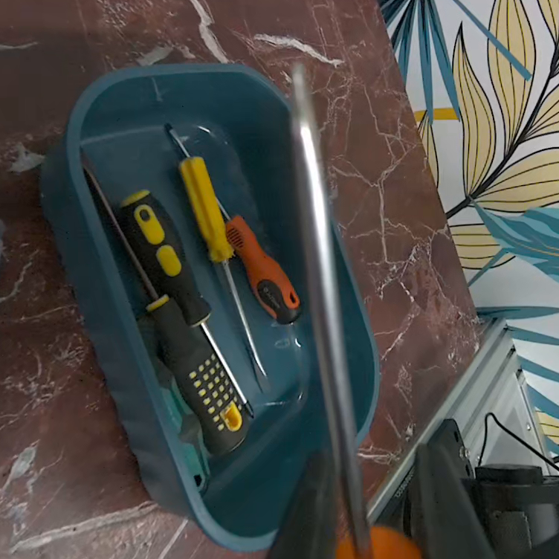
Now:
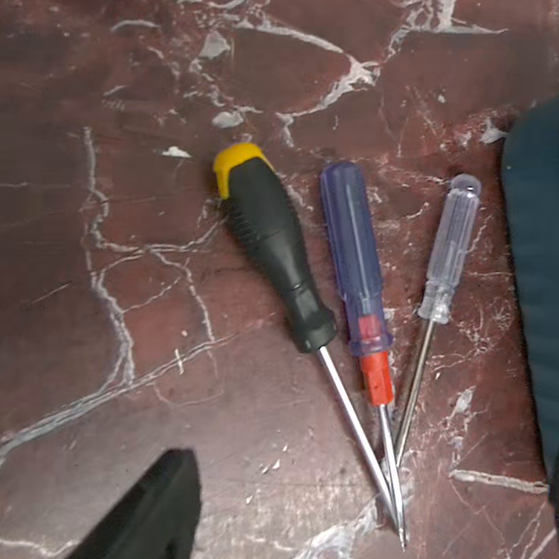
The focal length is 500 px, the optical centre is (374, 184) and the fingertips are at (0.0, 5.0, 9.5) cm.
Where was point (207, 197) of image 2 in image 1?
out of view
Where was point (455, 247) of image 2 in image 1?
out of view
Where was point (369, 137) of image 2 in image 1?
out of view
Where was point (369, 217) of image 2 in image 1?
out of view
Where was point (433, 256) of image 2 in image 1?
out of view
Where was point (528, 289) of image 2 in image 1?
[89, 319]
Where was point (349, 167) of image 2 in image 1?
out of view
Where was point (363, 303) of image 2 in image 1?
out of view
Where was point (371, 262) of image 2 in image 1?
out of view
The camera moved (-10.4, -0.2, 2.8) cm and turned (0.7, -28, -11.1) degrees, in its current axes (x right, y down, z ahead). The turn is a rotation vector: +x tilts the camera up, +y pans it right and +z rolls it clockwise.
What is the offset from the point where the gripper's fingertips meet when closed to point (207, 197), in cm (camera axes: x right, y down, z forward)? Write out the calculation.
In image 1: out of view, so can't triangulate
Depth by eye ≈ 21.3 cm
Right of the camera = (x - centre x) · depth / focal length = (207 - 374) · 21.3 / 500 = -7.1 cm
Down from the camera = (y - centre y) · depth / focal length = (197 - 184) · 21.3 / 500 = 0.6 cm
Offset = (right, down, depth) - fingertips = (-7.1, 0.6, 21.3) - (0.0, 5.0, 9.5) = (-7.1, -4.4, 11.8) cm
Would closing now pinch that exact spot? no
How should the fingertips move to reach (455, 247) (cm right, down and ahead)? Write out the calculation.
In image 1: out of view, so can't triangulate
Depth by eye ≈ 25.8 cm
Right of the camera ≈ 4.2 cm
Down from the camera ≈ 3.0 cm
Offset = (right, down, depth) - fingertips = (4.2, 3.0, 25.8) - (0.0, 5.0, 9.5) = (4.2, -2.0, 16.3) cm
Would closing now pinch that exact spot? no
